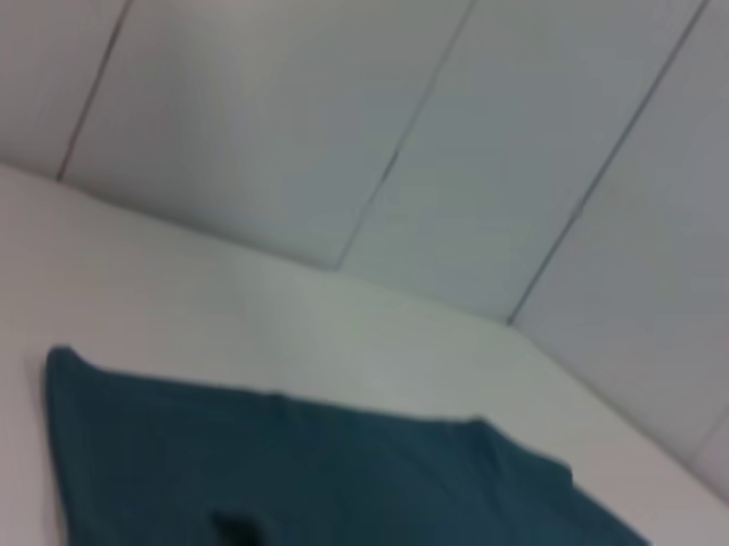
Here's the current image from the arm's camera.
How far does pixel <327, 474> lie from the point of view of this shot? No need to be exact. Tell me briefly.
Maybe 51 cm.
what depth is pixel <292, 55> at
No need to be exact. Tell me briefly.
Approximately 87 cm.
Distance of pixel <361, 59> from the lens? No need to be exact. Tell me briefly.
I'd estimate 91 cm.
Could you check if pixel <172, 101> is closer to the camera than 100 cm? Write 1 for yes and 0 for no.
1
